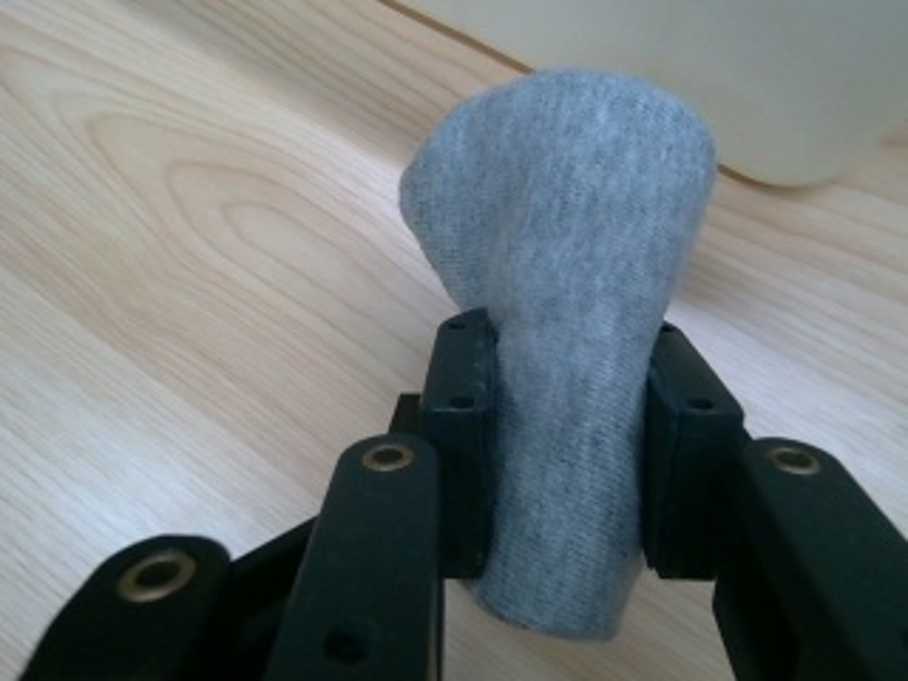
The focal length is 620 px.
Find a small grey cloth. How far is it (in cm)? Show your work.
Position in the image: (557, 177)
Opposite edges: (476, 596), (577, 72)
Span in the image = sqrt((577 - 476)**2 + (596 - 72)**2) = 534 px
Actual span ~ 7.3 cm
Depth = focal length * actual span / span in the image = 620 * 7.3 / 534 = 8.5 cm
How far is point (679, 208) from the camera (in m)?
0.082
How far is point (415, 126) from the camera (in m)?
0.174
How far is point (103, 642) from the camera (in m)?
0.049
